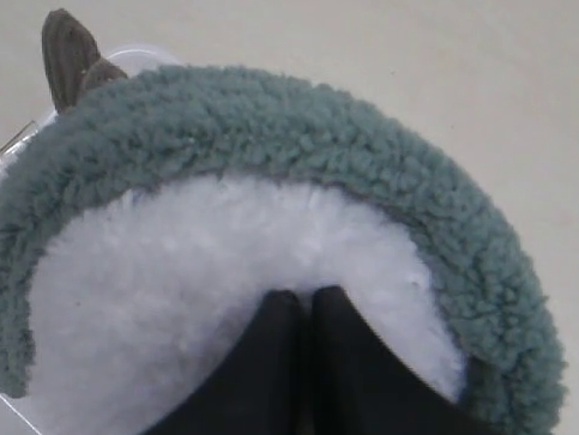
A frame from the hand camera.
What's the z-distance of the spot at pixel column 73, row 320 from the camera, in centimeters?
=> 12.9
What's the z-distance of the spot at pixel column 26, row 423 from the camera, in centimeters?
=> 27.4
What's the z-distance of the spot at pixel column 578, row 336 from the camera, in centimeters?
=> 26.9
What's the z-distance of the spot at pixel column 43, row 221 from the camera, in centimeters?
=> 12.2
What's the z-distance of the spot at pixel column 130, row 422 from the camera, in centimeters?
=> 12.9
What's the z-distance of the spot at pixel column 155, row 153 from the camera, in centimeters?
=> 11.3
